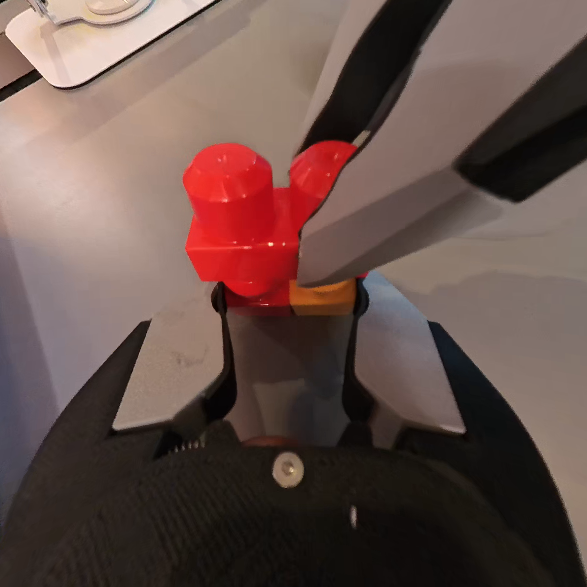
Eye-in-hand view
Question: How far away does point (18, 221) sit from the point where this was shot in centimetres? Tell me briefly.
Answer: Seen from the camera, point (18, 221) lies at a depth of 20.3 cm.

Question: Estimate depth: point (245, 203). (Unit: centimetres) Tell me briefly.
Answer: Looking through the camera, point (245, 203) is about 7.3 cm away.

Question: Checking: how far is point (124, 24) from my camera right now in centimetres? Tell me briefly.
Answer: Looking through the camera, point (124, 24) is about 26.5 cm away.

Question: Between point (99, 22) and point (510, 307), which is at greater depth? Tell me briefly.
Answer: Checking point (99, 22) against point (510, 307), the farther from the camera turns out to be point (99, 22).

Question: Point (148, 275): more than 30 cm from the lens or not?
Answer: nope

Question: How much is the distance from point (124, 24) to point (245, 203) in centimetres? Tell me briefly.
Answer: In the real scene, point (124, 24) and point (245, 203) are separated by 35.8 cm, point to point.

Question: What's the distance between point (373, 218) and point (148, 275) in centimetres? Tell me briefly.
Answer: A straight line from point (373, 218) to point (148, 275) would be 17.2 cm long.

